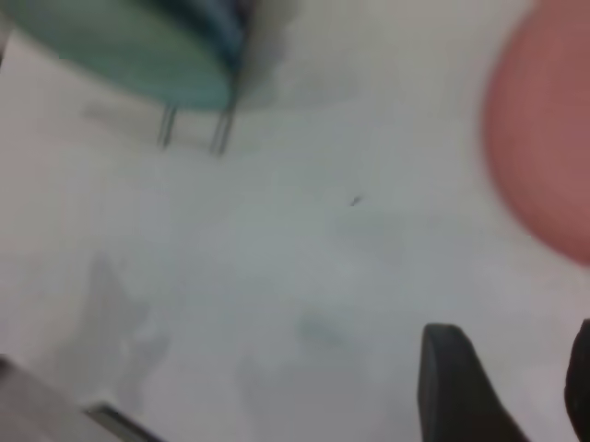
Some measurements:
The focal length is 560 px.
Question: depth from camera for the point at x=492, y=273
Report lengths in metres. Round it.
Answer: 0.35 m

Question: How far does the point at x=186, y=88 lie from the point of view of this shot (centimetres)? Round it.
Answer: 49 cm

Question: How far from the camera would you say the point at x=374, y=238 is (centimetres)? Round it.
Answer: 41 cm

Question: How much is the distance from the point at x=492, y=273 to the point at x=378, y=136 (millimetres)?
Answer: 134 mm

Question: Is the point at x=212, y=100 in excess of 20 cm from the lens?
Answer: Yes

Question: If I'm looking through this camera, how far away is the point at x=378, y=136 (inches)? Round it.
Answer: 17 in

